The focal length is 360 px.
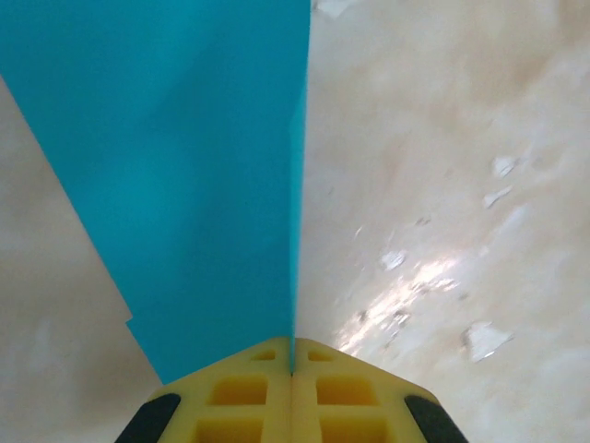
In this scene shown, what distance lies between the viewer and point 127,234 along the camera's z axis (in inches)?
4.10

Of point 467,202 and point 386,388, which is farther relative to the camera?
point 467,202

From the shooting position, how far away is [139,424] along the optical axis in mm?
56

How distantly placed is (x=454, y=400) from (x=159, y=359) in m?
0.095

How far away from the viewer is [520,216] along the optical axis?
0.117 metres

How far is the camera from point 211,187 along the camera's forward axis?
0.346 ft

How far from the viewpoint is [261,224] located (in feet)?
0.355

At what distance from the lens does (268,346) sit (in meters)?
0.085

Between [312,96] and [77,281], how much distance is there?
0.087 m

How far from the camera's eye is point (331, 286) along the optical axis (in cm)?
11.2

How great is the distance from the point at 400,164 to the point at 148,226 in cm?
7.8

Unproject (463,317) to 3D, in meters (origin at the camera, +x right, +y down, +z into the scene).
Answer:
(0.057, 0.030, 0.117)

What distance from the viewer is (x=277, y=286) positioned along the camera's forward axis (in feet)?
0.360

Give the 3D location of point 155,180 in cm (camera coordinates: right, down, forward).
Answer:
(-3.8, -1.3, 10.4)

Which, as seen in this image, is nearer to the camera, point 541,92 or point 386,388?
point 386,388

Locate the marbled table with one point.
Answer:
(442, 185)

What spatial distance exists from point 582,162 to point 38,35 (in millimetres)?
170
